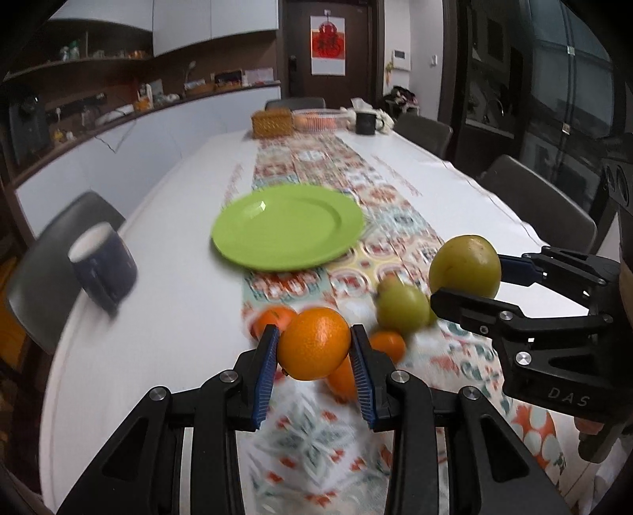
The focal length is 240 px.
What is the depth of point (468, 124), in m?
1.519
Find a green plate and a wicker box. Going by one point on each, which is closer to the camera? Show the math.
Green plate: at (284, 227), depth ≈ 34.9 cm
Wicker box: at (273, 122), depth ≈ 79.3 cm
Compare the depths: 34.9 < 79.3
Closer to the camera: green plate
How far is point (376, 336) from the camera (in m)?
0.195
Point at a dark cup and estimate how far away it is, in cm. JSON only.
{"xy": [104, 265], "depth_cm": 21.4}
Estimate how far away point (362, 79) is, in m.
1.848
